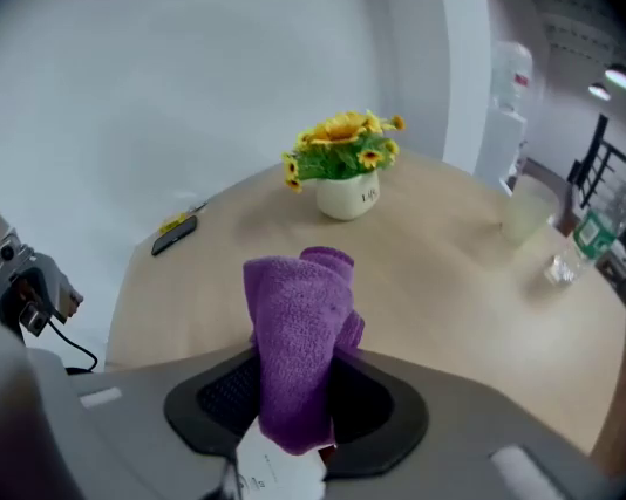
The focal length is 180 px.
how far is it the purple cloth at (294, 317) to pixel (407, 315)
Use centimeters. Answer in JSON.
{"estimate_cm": 17.8}
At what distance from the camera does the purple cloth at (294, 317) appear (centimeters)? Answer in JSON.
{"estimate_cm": 7.8}
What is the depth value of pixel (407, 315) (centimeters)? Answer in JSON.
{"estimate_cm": 19.6}
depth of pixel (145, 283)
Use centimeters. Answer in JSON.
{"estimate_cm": 34.2}
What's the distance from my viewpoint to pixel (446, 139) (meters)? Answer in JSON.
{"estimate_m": 0.633}
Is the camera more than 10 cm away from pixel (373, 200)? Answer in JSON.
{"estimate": true}
